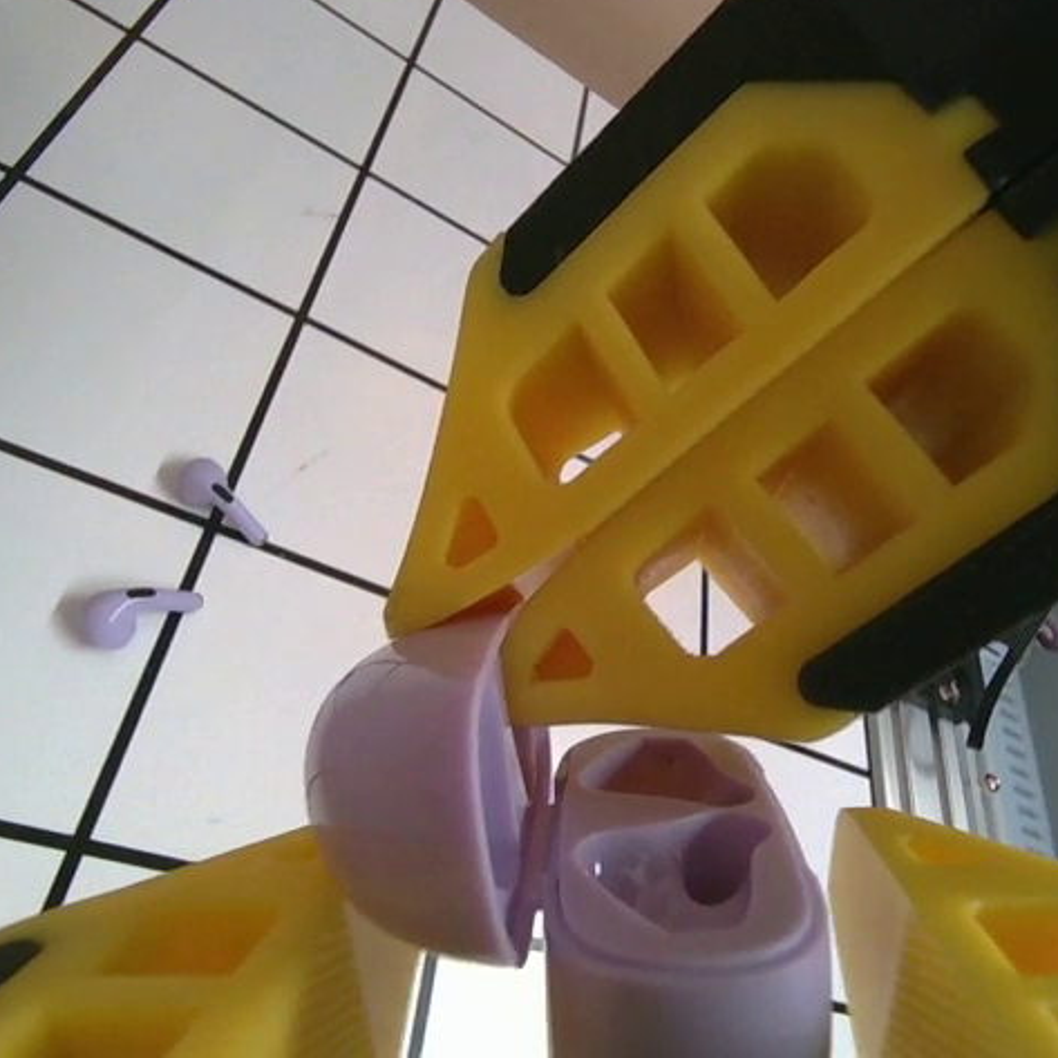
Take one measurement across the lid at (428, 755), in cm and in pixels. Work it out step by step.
Real span: about 2.5 cm
Edge pixels: (428, 631), (428, 947)
Span in the image = 947 - 631 = 316 px
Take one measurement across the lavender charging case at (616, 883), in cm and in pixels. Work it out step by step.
Real span: about 4.2 cm
Edge pixels: (318, 720), (828, 999)
Span in the image = sqrt((828 - 318)^2 + (999 - 720)^2) = 581 px
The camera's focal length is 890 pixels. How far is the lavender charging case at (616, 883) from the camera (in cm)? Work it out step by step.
Depth = focal length * real span / span in the image = 890 * 4.2 / 581 = 6.4 cm
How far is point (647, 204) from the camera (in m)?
0.072
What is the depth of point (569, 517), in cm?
7.6
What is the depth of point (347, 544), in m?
0.306
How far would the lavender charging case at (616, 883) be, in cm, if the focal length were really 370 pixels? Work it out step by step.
Depth = focal length * real span / span in the image = 370 * 4.2 / 581 = 2.7 cm
